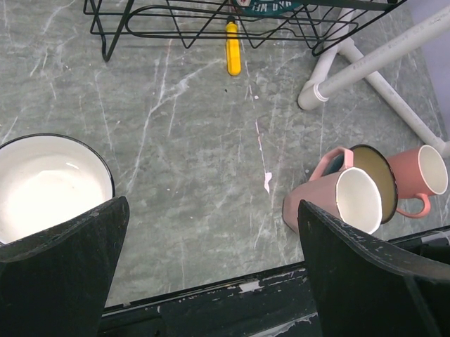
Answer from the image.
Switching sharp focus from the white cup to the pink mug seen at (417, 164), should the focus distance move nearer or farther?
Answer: farther
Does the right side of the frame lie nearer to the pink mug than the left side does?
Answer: yes
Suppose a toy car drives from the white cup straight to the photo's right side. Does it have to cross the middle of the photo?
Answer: yes
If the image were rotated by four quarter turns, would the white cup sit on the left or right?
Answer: left
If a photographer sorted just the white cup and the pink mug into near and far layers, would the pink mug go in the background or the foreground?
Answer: the background
